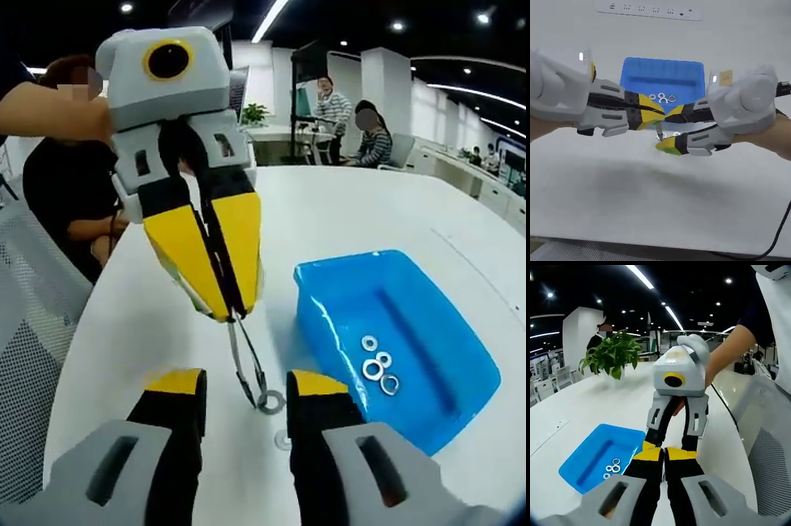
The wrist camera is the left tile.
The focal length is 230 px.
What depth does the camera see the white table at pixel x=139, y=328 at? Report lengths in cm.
Maybe 19.1 cm.
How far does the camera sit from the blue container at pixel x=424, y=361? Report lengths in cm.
Estimated at 15.6 cm.
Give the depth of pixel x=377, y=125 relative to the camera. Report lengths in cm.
That's 162.3 cm.
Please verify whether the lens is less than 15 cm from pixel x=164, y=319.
no
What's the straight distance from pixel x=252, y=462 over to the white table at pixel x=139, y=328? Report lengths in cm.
Looks like 15.5 cm.
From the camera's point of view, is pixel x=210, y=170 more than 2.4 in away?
yes
